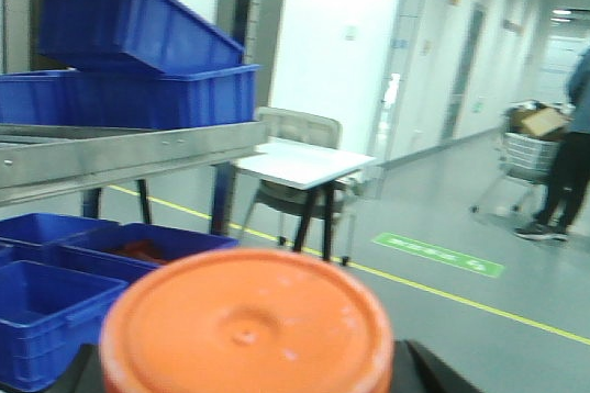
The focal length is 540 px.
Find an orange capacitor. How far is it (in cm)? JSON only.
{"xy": [247, 363], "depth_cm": 7.8}
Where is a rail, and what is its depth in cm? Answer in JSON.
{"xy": [56, 161], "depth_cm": 94.3}
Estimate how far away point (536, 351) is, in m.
3.489
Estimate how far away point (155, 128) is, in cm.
134.3
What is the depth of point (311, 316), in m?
0.086
